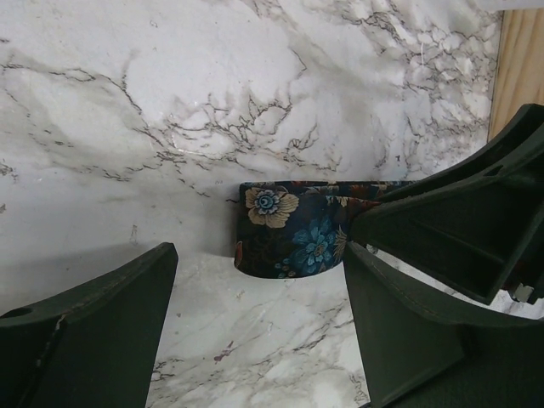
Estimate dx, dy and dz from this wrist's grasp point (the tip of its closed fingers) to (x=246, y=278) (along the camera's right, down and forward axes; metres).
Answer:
(-0.010, 0.022, 0.046)

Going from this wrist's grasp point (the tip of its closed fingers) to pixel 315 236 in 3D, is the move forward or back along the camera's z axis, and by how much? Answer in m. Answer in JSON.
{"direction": "forward", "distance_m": 0.025}

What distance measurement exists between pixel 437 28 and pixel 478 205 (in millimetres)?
207

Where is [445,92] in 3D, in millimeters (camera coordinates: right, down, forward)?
(162, -110, 313)

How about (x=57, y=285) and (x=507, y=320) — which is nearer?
(x=507, y=320)

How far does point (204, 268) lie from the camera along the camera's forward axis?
0.583 feet

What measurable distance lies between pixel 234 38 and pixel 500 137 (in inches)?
6.55

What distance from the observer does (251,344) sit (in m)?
0.202

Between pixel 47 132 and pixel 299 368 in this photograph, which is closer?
pixel 47 132

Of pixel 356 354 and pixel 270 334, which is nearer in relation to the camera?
pixel 270 334

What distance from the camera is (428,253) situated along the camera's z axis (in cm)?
18.5

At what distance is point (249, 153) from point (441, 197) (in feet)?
0.347

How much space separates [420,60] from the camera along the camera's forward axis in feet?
0.927

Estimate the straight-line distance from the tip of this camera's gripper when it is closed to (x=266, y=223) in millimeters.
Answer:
19

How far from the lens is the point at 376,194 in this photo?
24.1 cm

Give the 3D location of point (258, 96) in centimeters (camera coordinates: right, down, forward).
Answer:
(-0.9, -6.3, 18.8)

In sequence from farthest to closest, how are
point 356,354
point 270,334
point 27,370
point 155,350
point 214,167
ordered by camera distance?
point 356,354, point 270,334, point 214,167, point 155,350, point 27,370

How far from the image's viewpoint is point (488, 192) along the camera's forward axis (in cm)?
16.5

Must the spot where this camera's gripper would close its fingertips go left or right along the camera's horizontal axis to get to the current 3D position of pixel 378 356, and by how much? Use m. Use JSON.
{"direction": "right", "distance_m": 0.039}

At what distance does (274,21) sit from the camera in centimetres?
19.0

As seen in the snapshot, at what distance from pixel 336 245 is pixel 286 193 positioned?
4.6 centimetres

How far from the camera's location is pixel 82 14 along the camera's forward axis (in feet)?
0.438

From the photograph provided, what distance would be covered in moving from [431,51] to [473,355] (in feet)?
1.009

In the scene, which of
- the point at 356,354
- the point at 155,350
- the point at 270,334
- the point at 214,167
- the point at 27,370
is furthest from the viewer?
the point at 356,354

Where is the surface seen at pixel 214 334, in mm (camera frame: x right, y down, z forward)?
(-34, 71, 186)

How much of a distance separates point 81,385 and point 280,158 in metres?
0.152

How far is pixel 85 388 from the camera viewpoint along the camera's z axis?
7.8cm
